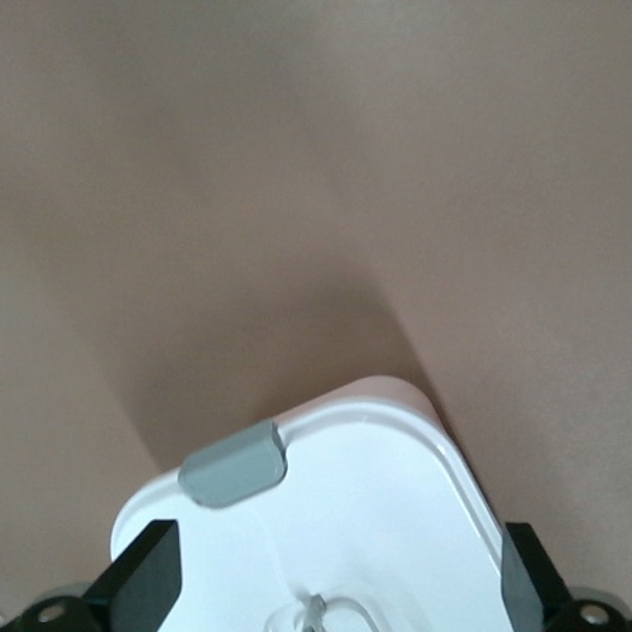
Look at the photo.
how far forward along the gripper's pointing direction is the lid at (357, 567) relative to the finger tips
~14.7 cm
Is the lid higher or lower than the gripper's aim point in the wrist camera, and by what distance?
Down: 8.1 cm
